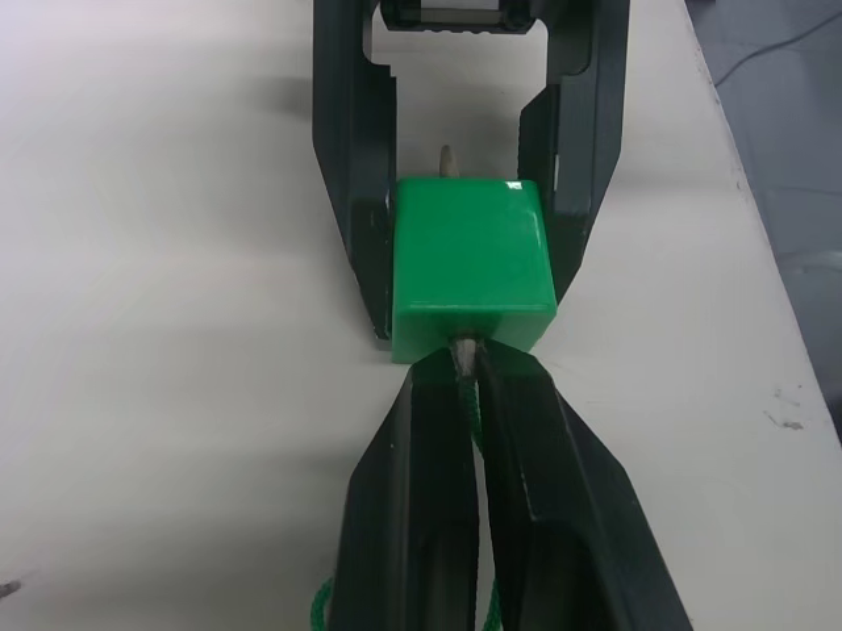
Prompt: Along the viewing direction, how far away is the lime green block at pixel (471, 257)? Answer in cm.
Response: 9.4 centimeters

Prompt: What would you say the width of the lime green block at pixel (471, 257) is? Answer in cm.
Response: 2.8 centimeters

